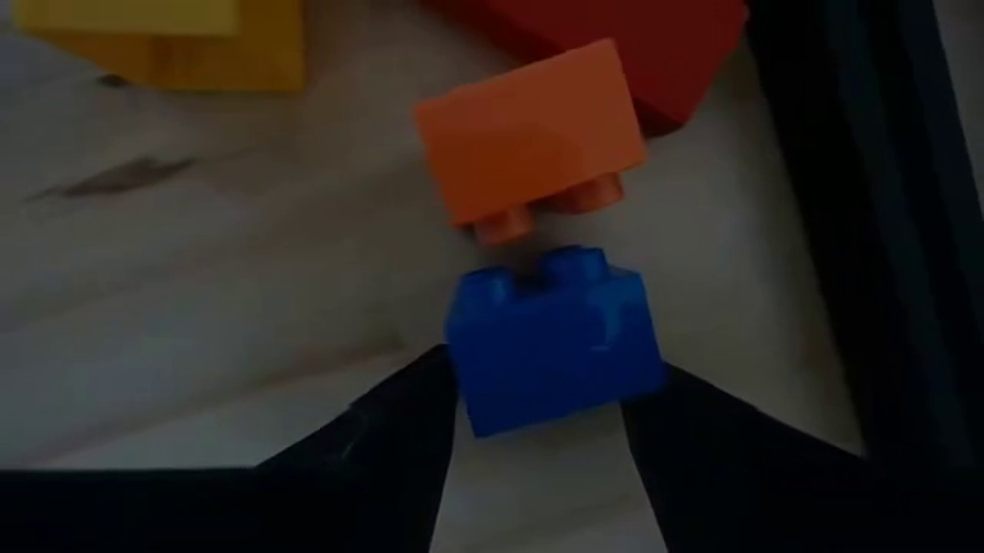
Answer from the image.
(1) Seen from the camera, which direction should I sweep my arm to get from the orange block at pixel 531,135 over to the yellow block at pixel 177,36: left or right?
Solution: Left.
(2) A point one quarter of the way from the orange block at pixel 531,135 toward the yellow block at pixel 177,36 lies on which side of the orange block at pixel 531,135, right or left?
Solution: Left.
